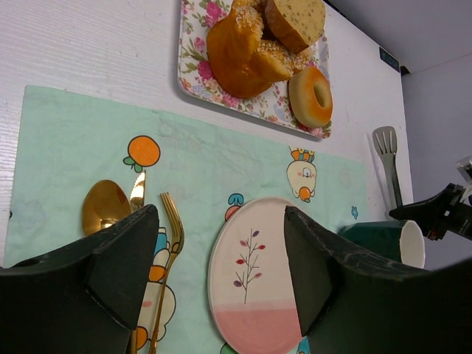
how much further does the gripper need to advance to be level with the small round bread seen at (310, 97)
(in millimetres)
293 millimetres along the approach axis.
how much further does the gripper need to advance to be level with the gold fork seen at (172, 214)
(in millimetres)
84 millimetres along the approach axis.
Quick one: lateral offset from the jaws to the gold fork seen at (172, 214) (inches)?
Just about 2.2 inches to the left.
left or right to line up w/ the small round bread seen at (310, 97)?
For the small round bread seen at (310, 97), it's right.
